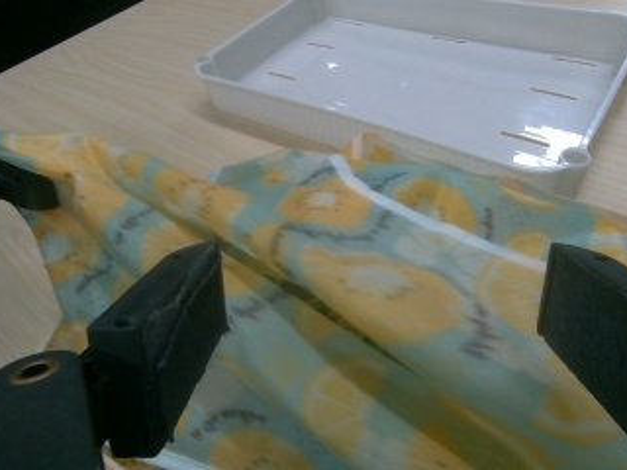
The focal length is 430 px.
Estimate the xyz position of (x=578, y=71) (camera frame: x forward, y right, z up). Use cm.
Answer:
(33.6, 22.0, 13.6)

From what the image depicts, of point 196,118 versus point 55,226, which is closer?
point 55,226

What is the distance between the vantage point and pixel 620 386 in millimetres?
72

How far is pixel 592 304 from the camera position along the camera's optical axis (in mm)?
79

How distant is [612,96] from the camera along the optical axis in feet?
0.844

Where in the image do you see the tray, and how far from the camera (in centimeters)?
[437,79], 36.4 centimeters

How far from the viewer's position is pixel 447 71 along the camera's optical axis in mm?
368

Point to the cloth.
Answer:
(369, 284)

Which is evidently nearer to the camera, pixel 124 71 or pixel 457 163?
pixel 457 163

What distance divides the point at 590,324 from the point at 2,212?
408mm

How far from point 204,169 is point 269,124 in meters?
0.066

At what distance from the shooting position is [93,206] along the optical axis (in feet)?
0.656

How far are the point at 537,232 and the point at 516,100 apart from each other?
0.169 metres

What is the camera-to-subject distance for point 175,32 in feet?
1.723

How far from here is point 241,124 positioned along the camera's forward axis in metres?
0.374

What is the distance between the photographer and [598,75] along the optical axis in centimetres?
32.8

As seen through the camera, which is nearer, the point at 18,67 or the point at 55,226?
the point at 55,226

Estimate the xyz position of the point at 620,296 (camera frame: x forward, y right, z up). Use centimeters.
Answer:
(7.2, 5.5, -1.1)
